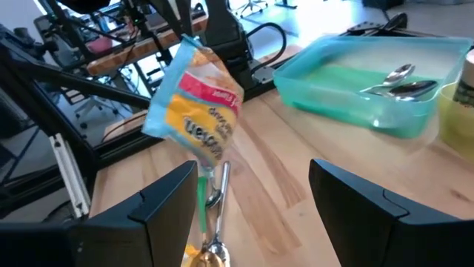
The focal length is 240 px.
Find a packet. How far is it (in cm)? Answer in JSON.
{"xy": [198, 97], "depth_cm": 21.0}
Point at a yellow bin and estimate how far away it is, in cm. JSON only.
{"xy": [456, 114], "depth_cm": 27.4}
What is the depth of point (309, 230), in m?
0.274
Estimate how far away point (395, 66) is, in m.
0.450
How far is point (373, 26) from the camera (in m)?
0.599
